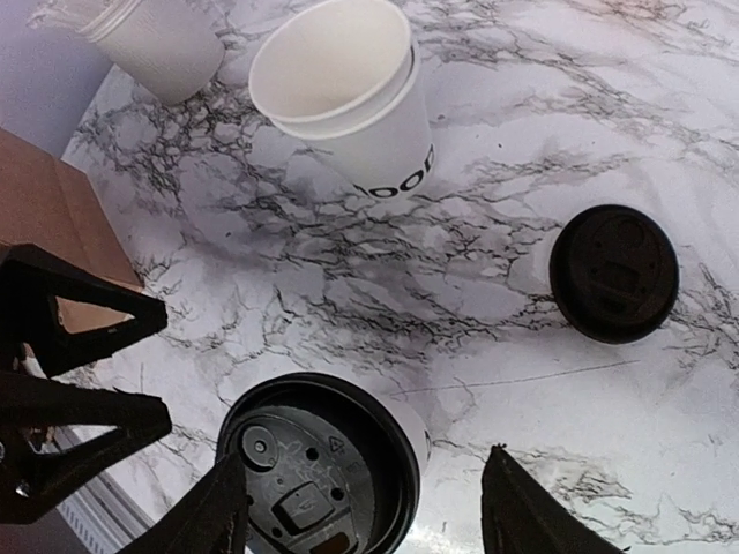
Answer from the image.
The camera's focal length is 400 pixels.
Q: Is advancing the gripper 9 centimeters enough to take its fingertips past the black lid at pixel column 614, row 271? Reply YES or NO.
A: NO
Q: In terms of the image's left and right, which way does the black lid go to reach the top cup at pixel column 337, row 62?
A: Left
Q: Assuming the top cup stays put, should the black lid be carried down or up in the picture to reach it?
A: Up
